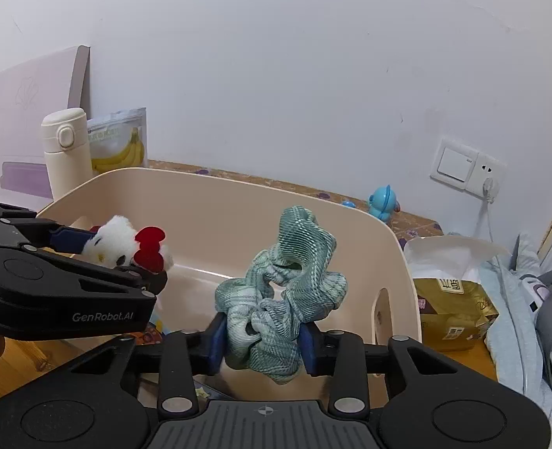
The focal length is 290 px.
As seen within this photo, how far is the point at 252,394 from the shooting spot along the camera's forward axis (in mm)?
201

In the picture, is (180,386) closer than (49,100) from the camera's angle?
Yes

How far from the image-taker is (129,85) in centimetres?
52.8

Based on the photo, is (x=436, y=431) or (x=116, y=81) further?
(x=116, y=81)

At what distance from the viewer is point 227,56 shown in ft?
1.564

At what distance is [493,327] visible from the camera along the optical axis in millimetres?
289

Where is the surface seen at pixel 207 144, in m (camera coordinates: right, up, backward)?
(-0.138, 0.166, -0.571)

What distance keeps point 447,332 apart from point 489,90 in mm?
461

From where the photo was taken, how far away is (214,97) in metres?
0.521

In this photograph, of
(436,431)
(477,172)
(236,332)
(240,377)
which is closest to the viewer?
(436,431)

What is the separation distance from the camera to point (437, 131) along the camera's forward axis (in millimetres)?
468

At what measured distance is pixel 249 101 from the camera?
1.691 ft

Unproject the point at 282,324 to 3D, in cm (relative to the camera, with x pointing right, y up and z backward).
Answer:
(0.3, -4.1, -11.5)

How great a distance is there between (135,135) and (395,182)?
47.2 centimetres

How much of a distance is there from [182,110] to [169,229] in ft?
1.129

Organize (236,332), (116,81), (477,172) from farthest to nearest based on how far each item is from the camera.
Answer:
(116,81), (477,172), (236,332)

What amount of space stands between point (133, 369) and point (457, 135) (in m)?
0.591

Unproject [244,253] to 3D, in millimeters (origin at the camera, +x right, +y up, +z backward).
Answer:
(-33, -30, -303)

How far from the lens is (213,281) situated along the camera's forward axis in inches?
12.29

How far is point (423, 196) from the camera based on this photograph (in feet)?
1.758

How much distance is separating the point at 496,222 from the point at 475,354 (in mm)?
394

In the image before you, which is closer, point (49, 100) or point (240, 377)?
point (240, 377)

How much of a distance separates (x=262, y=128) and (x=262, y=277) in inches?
17.76
